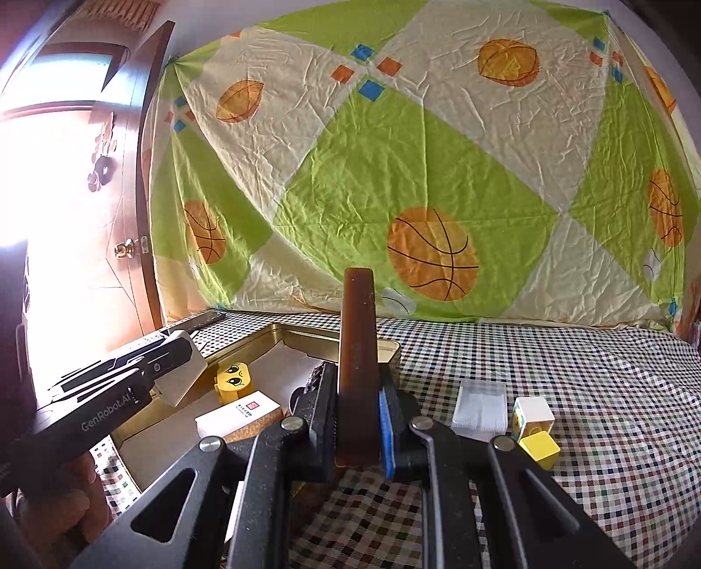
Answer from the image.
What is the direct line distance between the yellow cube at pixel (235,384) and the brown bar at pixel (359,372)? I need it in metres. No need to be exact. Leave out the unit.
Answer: 0.20
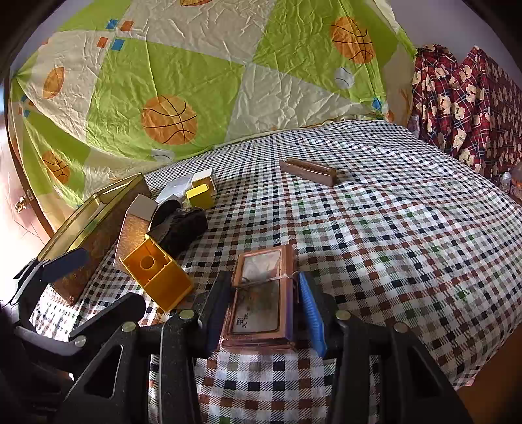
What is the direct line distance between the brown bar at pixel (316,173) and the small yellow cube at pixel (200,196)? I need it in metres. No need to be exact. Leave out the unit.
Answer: 0.15
